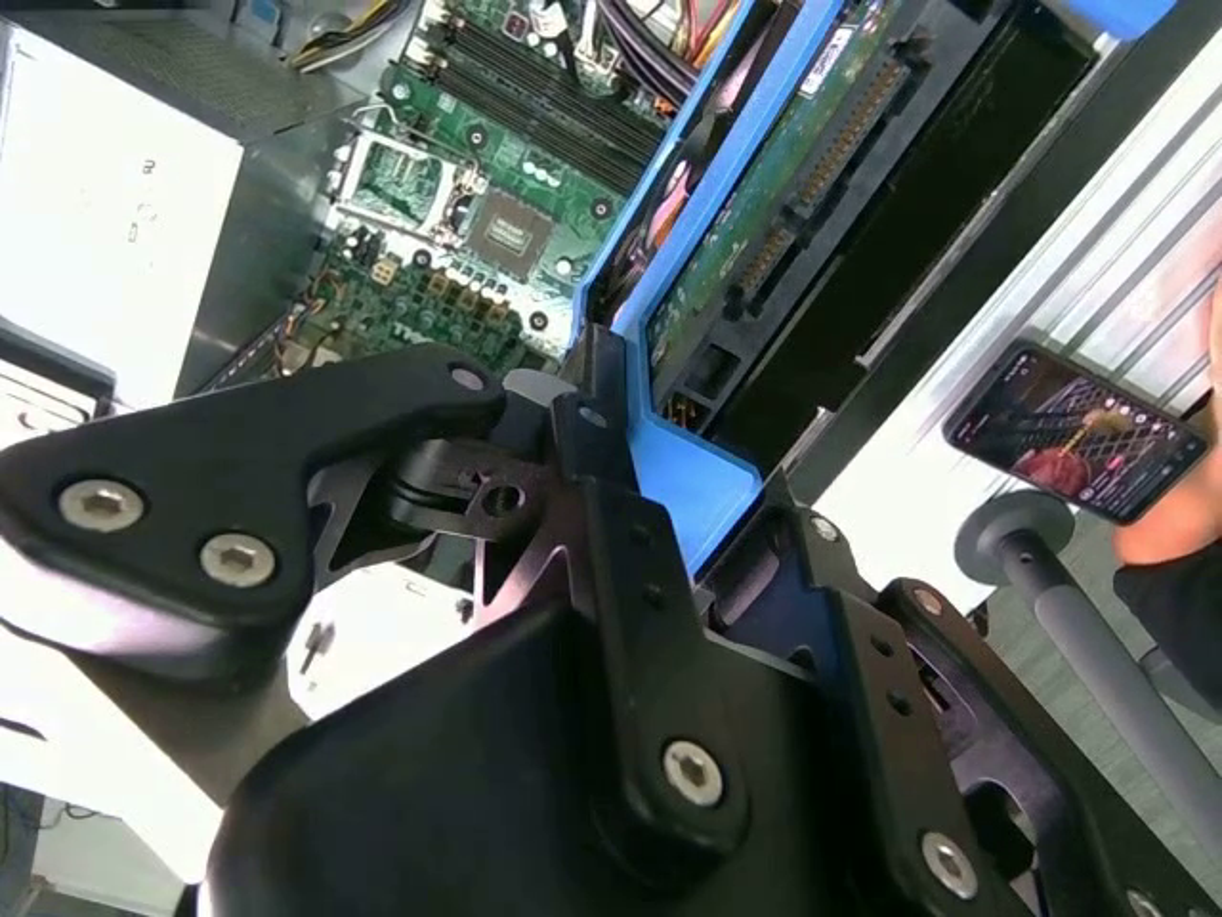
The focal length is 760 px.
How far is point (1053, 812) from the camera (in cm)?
8.9
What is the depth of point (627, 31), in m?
0.31
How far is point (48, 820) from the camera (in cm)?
193.4
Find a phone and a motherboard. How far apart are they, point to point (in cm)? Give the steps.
Phone: at (1074, 430), depth ≈ 48.0 cm
Motherboard: at (480, 213), depth ≈ 41.1 cm
Offset across the image ≈ 38.6 cm
Depth offset = 48.0 - 41.1 = 6.9 cm
Distance = √(offset across the image² + depth offset²) = √(38.6² + 6.9²) = 39.2 cm
